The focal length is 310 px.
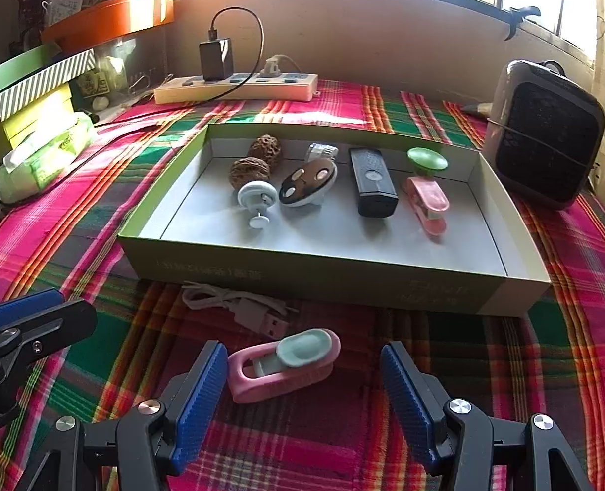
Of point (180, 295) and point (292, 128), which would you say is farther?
point (292, 128)

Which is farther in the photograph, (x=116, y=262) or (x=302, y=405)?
(x=116, y=262)

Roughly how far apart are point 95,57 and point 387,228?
22.20 inches

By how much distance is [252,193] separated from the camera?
0.624 feet

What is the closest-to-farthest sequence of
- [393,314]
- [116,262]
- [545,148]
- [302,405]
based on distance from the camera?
[302,405] < [393,314] < [116,262] < [545,148]

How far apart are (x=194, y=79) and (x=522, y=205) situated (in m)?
0.489

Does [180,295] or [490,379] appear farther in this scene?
[180,295]

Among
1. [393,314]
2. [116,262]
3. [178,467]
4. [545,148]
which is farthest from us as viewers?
[545,148]

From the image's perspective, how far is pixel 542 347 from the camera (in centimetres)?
13.4

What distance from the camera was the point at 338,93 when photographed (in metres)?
0.425

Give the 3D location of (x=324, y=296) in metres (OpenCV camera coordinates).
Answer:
(0.011, 0.026, 0.152)

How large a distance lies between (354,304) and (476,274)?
0.214 feet

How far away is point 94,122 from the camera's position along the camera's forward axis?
1.283ft

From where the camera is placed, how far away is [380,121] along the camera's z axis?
34.6 centimetres

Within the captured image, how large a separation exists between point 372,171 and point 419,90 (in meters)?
0.428

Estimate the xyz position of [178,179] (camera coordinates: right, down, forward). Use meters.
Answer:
(-0.089, -0.049, 0.205)

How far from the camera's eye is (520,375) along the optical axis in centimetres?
12.4

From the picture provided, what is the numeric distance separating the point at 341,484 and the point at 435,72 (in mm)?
618

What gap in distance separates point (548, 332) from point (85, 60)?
0.649m

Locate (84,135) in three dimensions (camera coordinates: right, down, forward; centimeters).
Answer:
(-27.3, -14.6, 29.5)

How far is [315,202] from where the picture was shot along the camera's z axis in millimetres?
212

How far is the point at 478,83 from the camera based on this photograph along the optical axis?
45.6 cm

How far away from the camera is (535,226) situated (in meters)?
0.213
